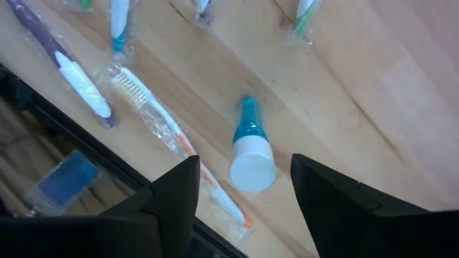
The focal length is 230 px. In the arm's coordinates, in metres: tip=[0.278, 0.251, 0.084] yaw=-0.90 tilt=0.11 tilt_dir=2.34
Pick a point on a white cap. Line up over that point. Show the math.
White cap: pixel (252, 169)
Going straight down, the gripper lands at: (251, 164)
Error right in the picture ≈ 0.000 m
Error up in the picture ≈ -0.003 m
Picture right, in the arm's axes = (cos(yaw), sin(yaw)) = (cos(-0.90), sin(-0.90)) = (0.622, -0.783)
Picture up, in the arm's axes = (-sin(yaw), cos(yaw)) = (0.783, 0.622)
Move = error right * picture right + error up * picture up = 0.000 * (0.622, -0.783) + (-0.003) * (0.783, 0.622) = (-0.002, -0.002) m
Target = tip + move = (0.278, 0.251) + (-0.002, -0.002) = (0.276, 0.249) m
Distance to move = sqrt((-0.002)^2 + (-0.002)^2) = 0.003 m
Lined up before moving (within 0.02 m)? 0.003 < 0.02, so yes
